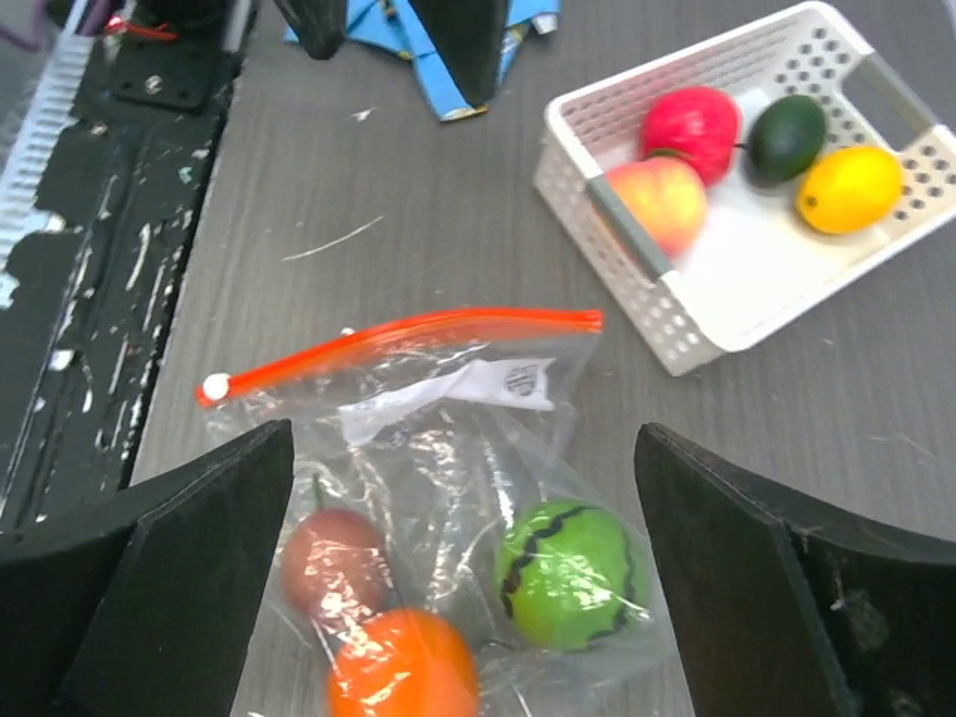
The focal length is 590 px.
Input: Would a 5 centimeters advance of the TCP along its approach vector fall short of the brown fruit at (x=336, y=581)? Yes or no?
Output: No
Input: How far in front of the tool tip does the green fruit at (x=569, y=566) sit along the gripper's pointing direction, ignoring sideways offset (cm)?
Output: 3.1
Input: Are the gripper fingertips closer than 10 centimeters to the orange fruit at (x=407, y=665)? Yes or no?
Output: No
Input: Tell me if the brown fruit at (x=336, y=581) is further right than the fingers. Yes or no?
Output: No
Input: How much do the fingers need to go left or right to get in line with the green fruit at (x=569, y=566) (cm)? Use signs: + is right.
Output: 5.3
